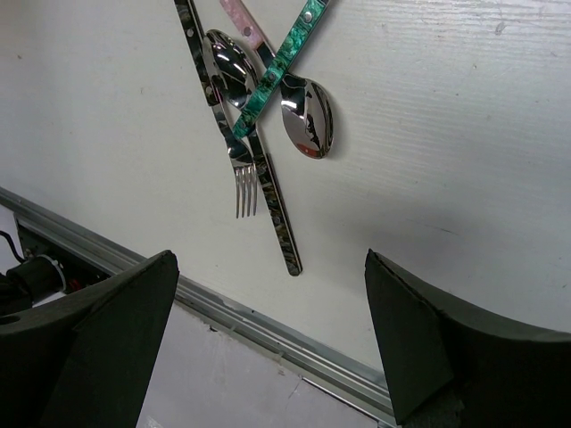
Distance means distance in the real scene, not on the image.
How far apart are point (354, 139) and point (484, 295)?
0.149m

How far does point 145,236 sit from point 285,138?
0.235m

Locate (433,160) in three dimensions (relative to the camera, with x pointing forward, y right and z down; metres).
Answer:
(0.237, 0.100, -0.040)

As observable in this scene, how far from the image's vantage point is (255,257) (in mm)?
348

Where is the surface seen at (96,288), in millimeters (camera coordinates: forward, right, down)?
(100, -54, 20)

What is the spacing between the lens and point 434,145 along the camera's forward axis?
0.765 ft

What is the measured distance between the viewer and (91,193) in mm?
442

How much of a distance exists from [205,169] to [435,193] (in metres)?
0.206

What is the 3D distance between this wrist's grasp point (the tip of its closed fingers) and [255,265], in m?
0.206

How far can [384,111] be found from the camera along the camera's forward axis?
24.0cm

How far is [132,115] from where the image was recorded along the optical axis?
0.356 metres

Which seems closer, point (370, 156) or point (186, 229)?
point (370, 156)

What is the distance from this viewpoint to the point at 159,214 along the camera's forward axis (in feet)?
1.291

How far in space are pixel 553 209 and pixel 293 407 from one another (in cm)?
33.1

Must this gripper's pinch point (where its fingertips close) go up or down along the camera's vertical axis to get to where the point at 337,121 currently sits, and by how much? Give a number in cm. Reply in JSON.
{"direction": "up", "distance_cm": 8.9}

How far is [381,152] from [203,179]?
0.573 ft

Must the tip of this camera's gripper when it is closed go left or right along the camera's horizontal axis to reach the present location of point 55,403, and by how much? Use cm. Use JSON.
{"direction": "left", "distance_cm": 4.2}

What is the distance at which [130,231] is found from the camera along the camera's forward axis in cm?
43.1

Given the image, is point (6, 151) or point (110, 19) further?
point (6, 151)

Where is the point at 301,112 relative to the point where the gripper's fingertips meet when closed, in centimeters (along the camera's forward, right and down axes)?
(9.7, 1.7, -9.2)

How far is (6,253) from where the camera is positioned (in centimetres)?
62.8

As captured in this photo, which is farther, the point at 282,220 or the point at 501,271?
the point at 282,220

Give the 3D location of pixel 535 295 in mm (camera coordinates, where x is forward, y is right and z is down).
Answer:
(237, 172, 52)

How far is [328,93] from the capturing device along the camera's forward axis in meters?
0.253

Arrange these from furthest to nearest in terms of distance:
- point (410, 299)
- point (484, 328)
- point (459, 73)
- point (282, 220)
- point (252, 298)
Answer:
point (252, 298), point (282, 220), point (459, 73), point (410, 299), point (484, 328)

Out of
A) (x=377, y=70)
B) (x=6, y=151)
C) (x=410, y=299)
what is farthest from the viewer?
(x=6, y=151)

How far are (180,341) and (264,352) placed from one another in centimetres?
13.6
